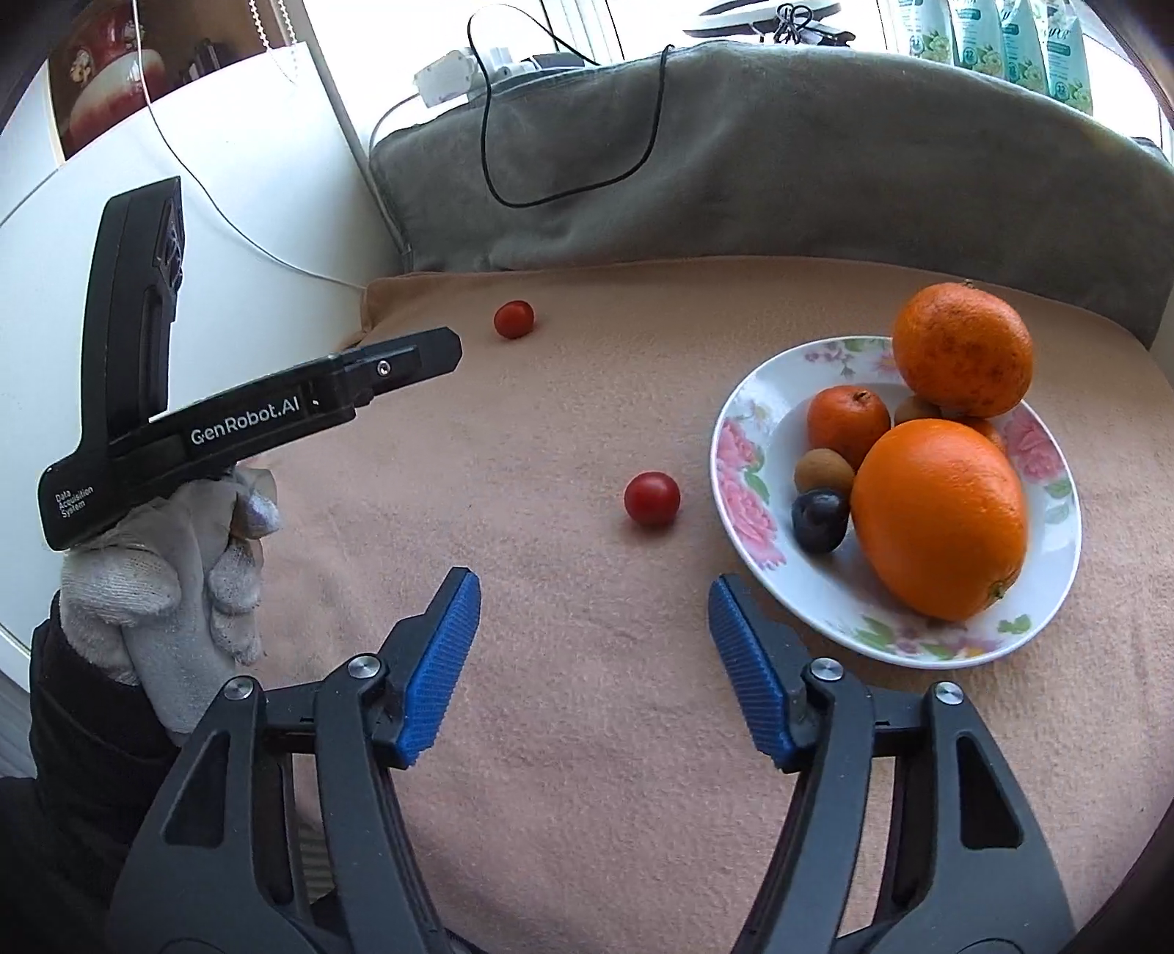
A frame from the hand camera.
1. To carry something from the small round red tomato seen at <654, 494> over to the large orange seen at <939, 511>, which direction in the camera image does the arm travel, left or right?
right
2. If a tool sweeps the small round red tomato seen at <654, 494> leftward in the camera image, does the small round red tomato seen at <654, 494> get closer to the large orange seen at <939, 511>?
no
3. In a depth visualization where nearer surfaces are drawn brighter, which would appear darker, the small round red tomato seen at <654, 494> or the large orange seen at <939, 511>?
the small round red tomato
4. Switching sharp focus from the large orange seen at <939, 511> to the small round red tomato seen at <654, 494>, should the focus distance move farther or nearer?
farther
